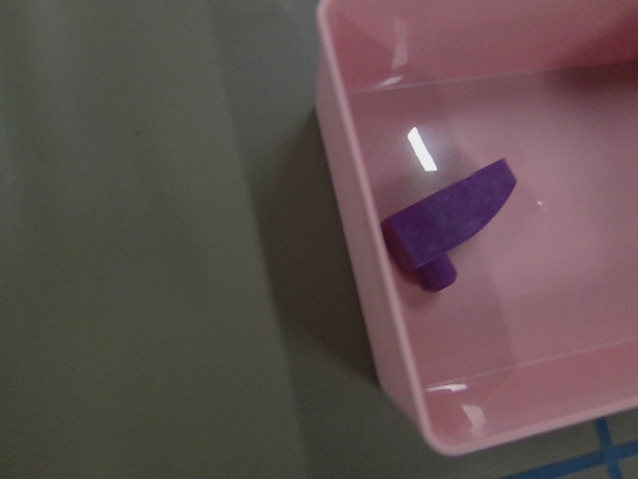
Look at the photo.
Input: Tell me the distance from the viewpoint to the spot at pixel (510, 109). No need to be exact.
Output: 36cm.
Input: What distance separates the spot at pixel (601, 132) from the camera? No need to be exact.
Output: 37cm.
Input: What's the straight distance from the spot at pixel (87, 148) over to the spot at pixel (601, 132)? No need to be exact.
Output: 39cm.
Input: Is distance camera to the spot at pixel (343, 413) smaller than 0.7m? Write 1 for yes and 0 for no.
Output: 1
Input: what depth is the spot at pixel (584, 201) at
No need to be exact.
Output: 36cm.
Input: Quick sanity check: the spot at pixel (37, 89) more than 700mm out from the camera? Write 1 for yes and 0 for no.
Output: 0
